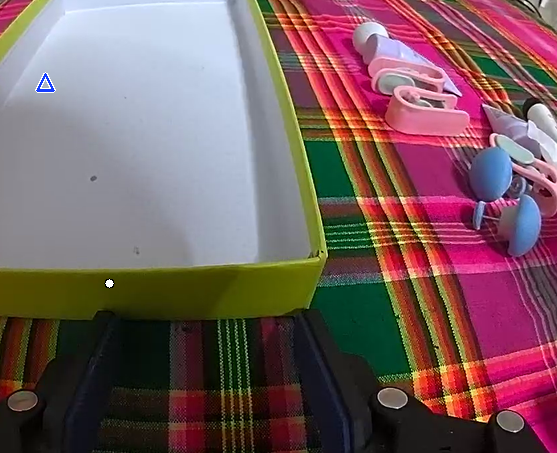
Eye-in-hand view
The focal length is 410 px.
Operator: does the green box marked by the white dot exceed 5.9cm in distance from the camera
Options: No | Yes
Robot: Yes
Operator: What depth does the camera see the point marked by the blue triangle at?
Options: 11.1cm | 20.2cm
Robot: 20.2cm
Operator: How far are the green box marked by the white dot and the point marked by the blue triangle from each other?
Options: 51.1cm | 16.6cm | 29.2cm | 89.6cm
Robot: 16.6cm
